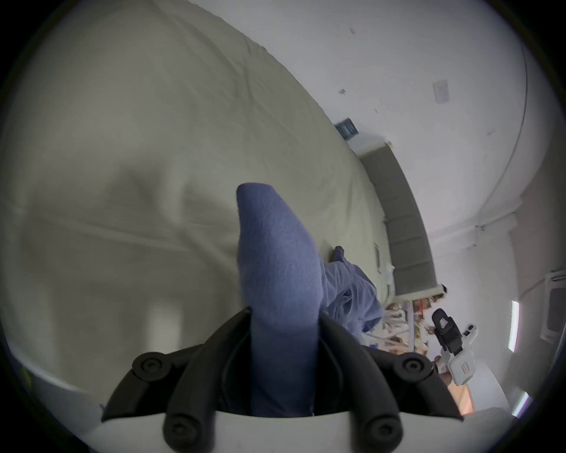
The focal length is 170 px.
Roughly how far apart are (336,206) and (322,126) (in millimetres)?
421

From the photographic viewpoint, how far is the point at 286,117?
1.114 ft

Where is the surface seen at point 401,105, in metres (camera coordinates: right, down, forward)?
(0.877, -0.909, 0.819)

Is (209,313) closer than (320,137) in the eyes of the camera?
Yes

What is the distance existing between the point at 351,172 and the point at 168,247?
80.4 centimetres

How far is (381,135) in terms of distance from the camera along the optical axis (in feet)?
3.679

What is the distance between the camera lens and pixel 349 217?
493 mm

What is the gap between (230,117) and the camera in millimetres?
195

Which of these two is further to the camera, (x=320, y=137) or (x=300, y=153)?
(x=320, y=137)

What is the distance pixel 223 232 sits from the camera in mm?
151

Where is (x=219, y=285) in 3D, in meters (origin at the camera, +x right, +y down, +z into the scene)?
(-0.055, 0.050, 0.132)

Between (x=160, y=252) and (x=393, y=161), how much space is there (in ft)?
4.755

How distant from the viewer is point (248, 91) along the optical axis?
0.805 ft

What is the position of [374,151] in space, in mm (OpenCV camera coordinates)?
(770, -642, 1182)

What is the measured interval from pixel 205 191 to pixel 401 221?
3.806 ft

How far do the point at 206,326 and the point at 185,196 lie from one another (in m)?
0.111

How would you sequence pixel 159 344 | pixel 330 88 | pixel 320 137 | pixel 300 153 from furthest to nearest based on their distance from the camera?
1. pixel 330 88
2. pixel 320 137
3. pixel 300 153
4. pixel 159 344

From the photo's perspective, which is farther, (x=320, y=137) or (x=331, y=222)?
(x=320, y=137)

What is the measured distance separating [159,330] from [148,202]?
0.316ft

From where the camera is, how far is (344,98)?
0.870 m

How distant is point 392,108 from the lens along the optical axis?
86.1cm

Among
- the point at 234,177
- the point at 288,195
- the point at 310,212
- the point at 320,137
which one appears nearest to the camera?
the point at 234,177

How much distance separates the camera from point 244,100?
22.9 centimetres
